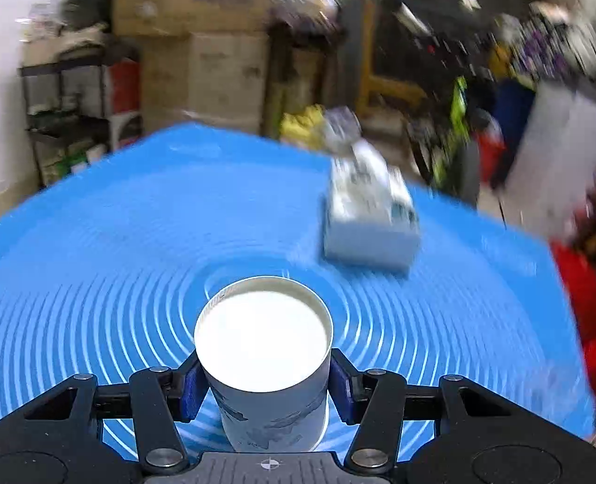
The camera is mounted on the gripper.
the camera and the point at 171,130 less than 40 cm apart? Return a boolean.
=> False
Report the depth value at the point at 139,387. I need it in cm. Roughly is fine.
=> ~8 cm
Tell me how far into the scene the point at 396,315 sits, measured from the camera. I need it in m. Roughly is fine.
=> ~0.28 m
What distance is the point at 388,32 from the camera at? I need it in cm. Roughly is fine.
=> ~241 cm
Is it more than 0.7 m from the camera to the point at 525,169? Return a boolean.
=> True
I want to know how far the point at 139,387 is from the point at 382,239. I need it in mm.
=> ~272 mm
